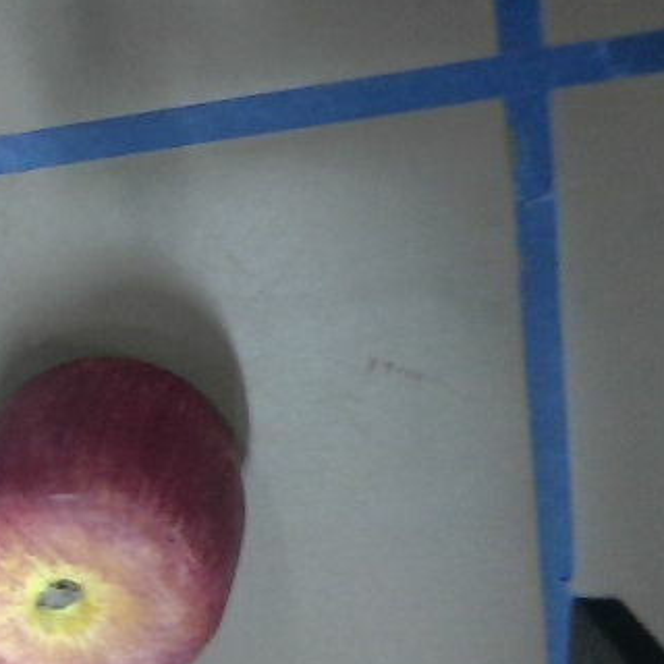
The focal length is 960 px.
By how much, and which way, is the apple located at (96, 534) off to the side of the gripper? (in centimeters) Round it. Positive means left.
3
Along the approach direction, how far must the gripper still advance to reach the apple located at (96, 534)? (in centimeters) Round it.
5
